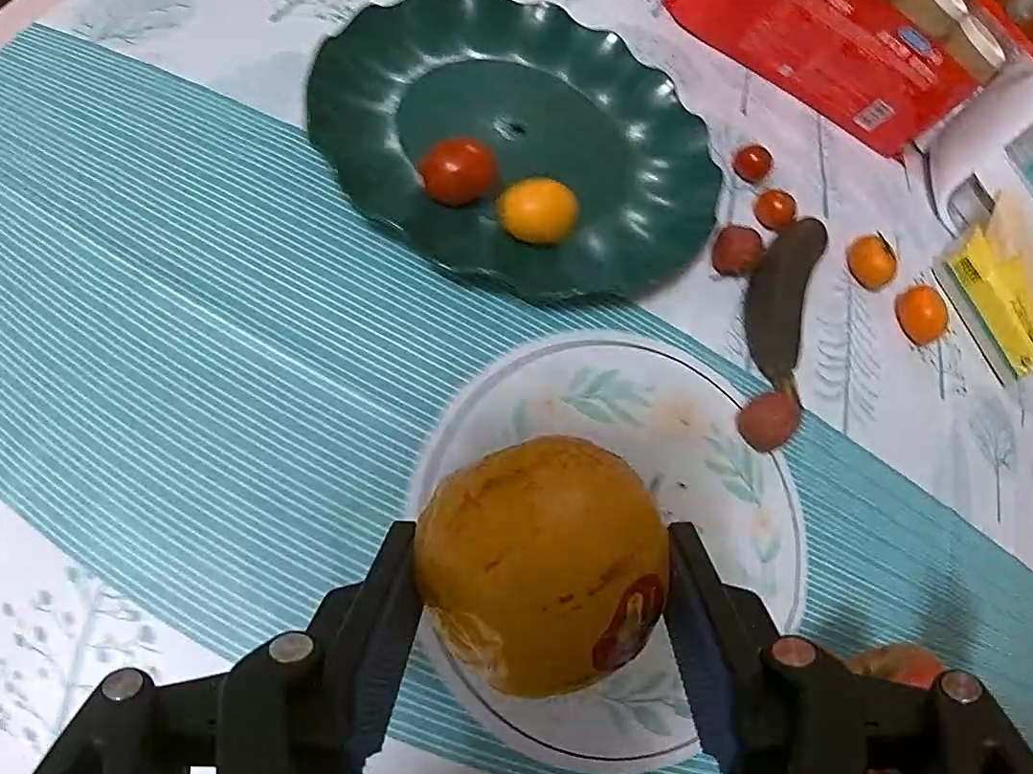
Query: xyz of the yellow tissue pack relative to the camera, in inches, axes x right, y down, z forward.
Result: 16.4, -3.6, 15.6
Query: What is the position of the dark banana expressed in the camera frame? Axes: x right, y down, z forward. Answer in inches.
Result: 5.4, -2.0, 11.9
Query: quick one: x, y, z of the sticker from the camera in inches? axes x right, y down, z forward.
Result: 0.6, 1.6, 3.7
